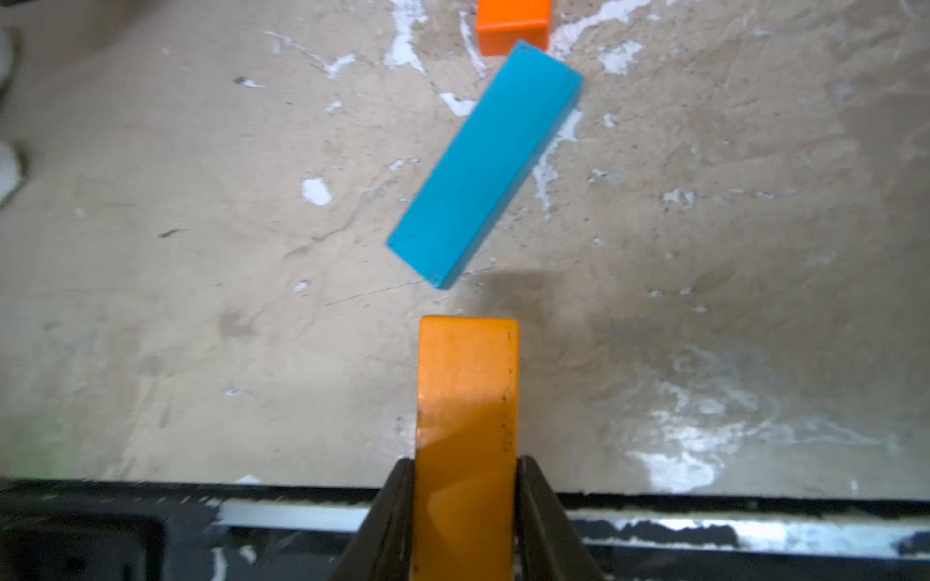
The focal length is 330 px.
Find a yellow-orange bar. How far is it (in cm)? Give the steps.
Pixel: (470, 349)
Endpoints: (416, 448), (516, 451)
Apparent span = √((516 − 416)² + (451 − 448)²) = 100 px
Actual span ≈ 2.7 cm
Distance = focal length × actual span ÷ apparent span = 330 × 2.7 ÷ 100 = 8.9 cm
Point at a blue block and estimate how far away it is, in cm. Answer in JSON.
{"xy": [528, 101], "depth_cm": 12.2}
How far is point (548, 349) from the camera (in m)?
0.128
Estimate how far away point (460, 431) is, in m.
0.088
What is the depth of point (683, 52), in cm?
12.4
